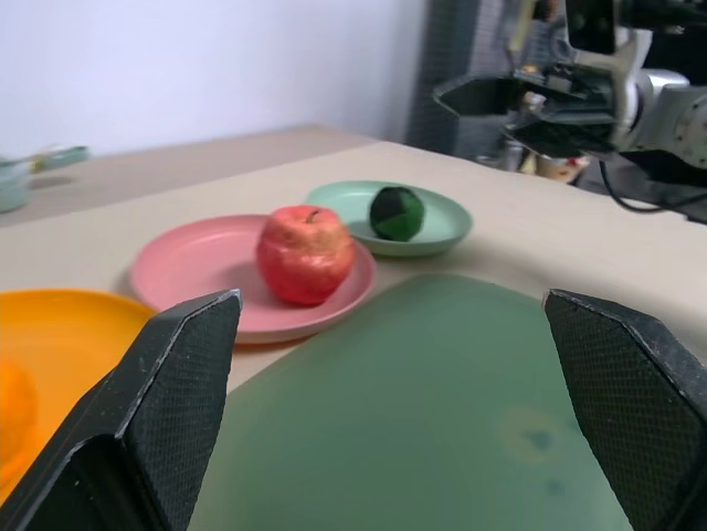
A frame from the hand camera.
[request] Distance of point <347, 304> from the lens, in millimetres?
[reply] 335 millimetres.
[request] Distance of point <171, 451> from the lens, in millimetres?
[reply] 66 millimetres.
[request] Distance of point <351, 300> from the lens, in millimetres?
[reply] 341 millimetres.
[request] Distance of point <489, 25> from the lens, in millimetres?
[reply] 1157 millimetres.
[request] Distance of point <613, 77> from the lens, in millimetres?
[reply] 279 millimetres.
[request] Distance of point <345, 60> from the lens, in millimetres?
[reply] 972 millimetres.
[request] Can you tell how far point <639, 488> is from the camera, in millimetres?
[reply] 69 millimetres.
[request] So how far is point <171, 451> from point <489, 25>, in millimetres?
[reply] 1340 millimetres.
